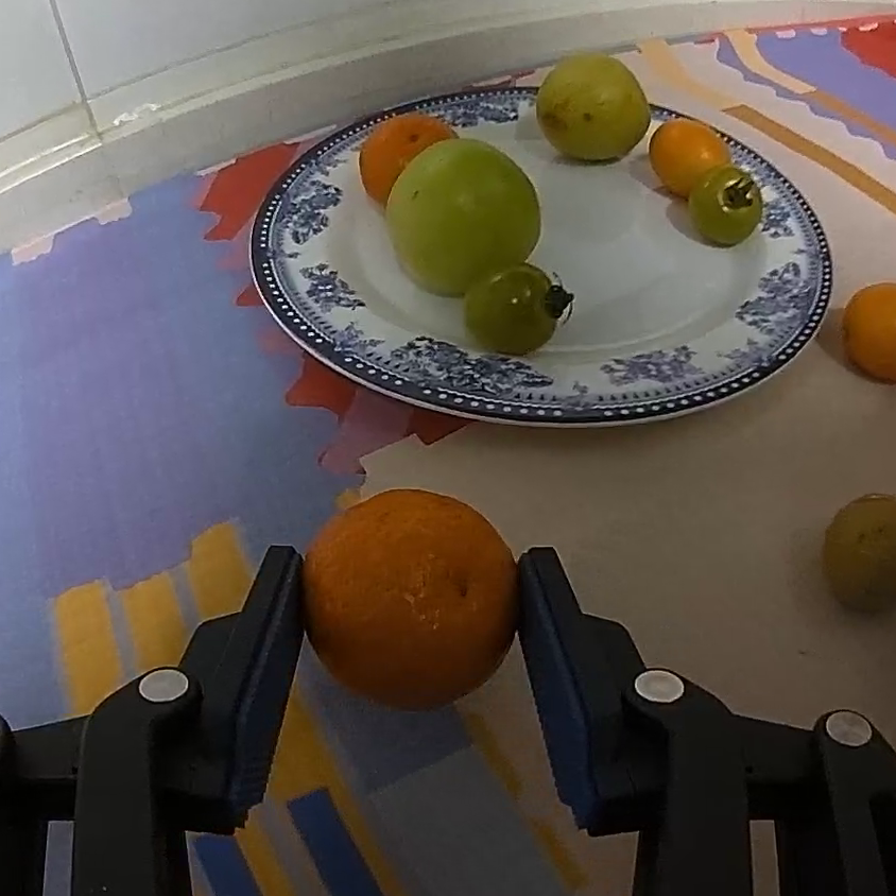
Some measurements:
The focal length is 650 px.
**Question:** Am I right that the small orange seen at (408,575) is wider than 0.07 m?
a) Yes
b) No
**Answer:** b

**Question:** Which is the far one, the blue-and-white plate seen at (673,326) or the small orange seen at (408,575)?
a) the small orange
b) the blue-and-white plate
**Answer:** b

